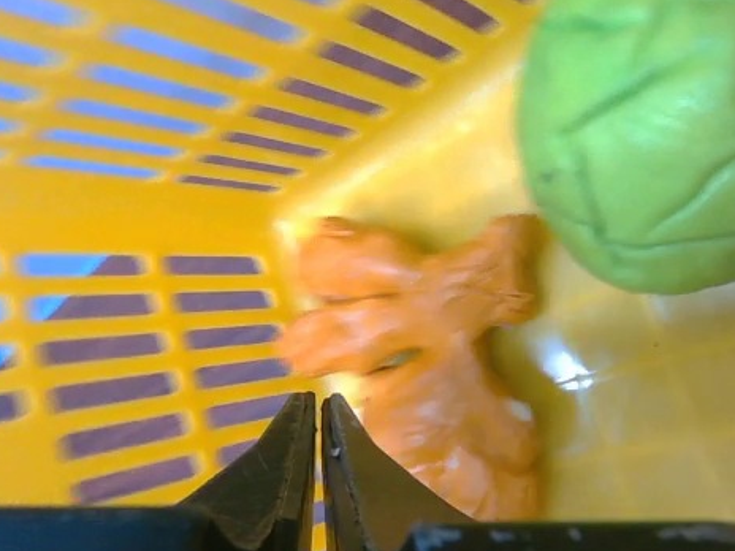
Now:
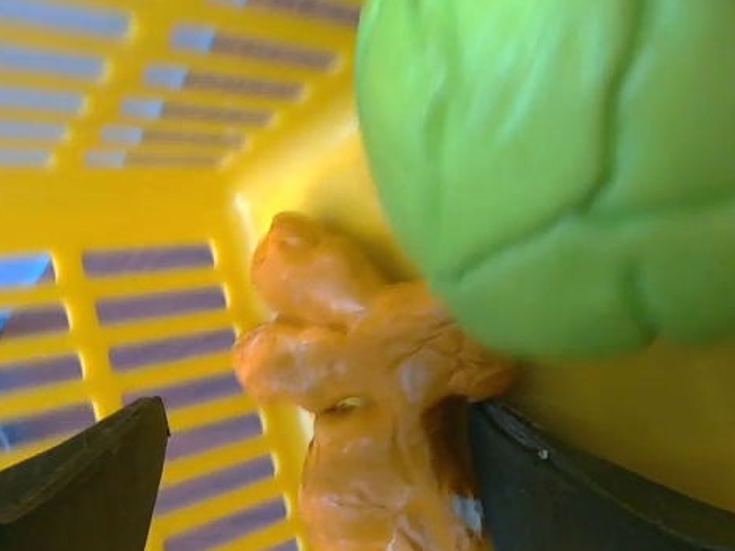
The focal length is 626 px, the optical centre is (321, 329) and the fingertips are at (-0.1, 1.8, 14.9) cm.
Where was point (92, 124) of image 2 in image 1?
[202, 146]
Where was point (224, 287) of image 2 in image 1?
[266, 291]
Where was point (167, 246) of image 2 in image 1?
[221, 256]
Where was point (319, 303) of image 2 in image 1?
[373, 274]
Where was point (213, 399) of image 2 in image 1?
[253, 381]
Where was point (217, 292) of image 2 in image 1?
[261, 294]
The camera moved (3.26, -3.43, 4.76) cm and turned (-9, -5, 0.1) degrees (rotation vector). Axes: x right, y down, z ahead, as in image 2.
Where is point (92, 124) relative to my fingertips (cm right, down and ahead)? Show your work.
Same point in image 1: (202, 146)
Lens distortion: small
Without the rotation = (202, 146) rotated by (9, 5, -0.1) degrees = (252, 37)
Parallax in x = 252 − 92 = 160 px
Pixels from centre = 252 − 321 = -69 px
Depth = (focal length × move right − pixels from centre × move ahead) / parallax = (626 × 3.26 − (-69) × 4.76) / 160 = (2040.76 − (-328.44)) / 160 = 2369.2 / 160 = 14.8 cm
Right of the camera = (x − centre x) × depth / focal length = (92 − 321) × 14.8 / 626 = -5.4 cm
Down from the camera = (y − centre y) × depth / focal length = (124 − 329) × 14.8 / 626 = -4.8 cm
Offset = (right, down, depth) − fingertips = (-5.4, -4.8, 14.8) − (-0.1, 1.8, 14.9) = (-5.3, -6.6, -0.1) cm
If I closed now, would that point be between the fingertips? no
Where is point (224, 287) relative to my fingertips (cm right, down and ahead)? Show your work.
Same point in image 1: (266, 291)
Lens distortion: small
Without the rotation = (266, 291) rotated by (9, 5, -0.1) degrees = (320, 191)
Parallax in x = 320 − 224 = 96 px
Pixels from centre = 320 − 321 = -1 px
Depth = (focal length × move right − pixels from centre × move ahead) / parallax = (626 × 3.26 − (-1) × 4.76) / 96 = (2040.76 − (-4.76)) / 96 = 2045.52 / 96 = 21.3 cm
Right of the camera = (x − centre x) × depth / focal length = (224 − 321) × 21.3 / 626 = -3.3 cm
Down from the camera = (y − centre y) × depth / focal length = (287 − 329) × 21.3 / 626 = -1.4 cm
Offset = (right, down, depth) − fingertips = (-3.3, -1.4, 21.3) − (-0.1, 1.8, 14.9) = (-3.2, -3.2, 6.4) cm
If I closed now, would that point be between the fingertips? no
